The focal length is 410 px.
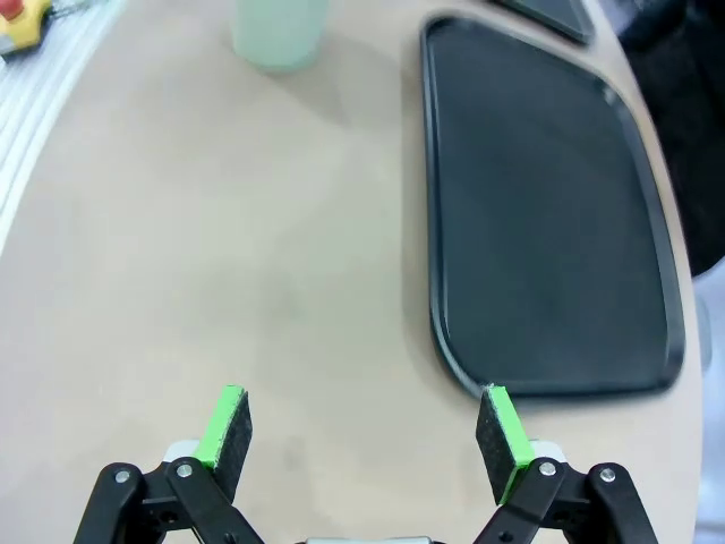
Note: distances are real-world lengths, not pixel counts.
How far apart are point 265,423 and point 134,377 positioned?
77mm

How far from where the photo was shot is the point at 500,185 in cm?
28.8

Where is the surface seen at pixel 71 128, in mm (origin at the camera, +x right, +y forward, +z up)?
(-207, 221, 108)

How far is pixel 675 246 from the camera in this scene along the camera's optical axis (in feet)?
1.135

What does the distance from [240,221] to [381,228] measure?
0.286 ft

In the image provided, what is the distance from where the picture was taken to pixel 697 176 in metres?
0.392

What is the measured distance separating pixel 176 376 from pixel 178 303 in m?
0.041

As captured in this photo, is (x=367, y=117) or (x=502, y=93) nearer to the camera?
(x=367, y=117)

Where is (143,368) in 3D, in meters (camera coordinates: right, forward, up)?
(-0.120, 0.195, -0.048)

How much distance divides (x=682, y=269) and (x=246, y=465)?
1.454ft

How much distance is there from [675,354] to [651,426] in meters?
0.071

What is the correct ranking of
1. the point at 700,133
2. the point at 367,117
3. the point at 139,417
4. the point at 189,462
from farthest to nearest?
the point at 700,133 > the point at 367,117 > the point at 139,417 > the point at 189,462

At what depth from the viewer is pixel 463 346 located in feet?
0.795

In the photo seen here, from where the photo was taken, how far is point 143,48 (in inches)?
9.95

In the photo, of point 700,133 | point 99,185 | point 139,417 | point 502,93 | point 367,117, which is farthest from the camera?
point 700,133

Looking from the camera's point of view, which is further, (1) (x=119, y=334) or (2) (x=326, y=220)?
(2) (x=326, y=220)

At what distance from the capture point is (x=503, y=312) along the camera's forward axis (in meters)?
0.257

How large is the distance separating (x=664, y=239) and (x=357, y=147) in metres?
0.310

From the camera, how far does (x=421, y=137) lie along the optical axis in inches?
11.30

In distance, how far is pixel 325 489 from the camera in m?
0.201

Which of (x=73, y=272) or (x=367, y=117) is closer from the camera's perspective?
(x=73, y=272)

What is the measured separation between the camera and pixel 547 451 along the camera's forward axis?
0.313ft

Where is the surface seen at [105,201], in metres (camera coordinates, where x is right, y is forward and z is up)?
(-0.161, 0.215, 0.050)
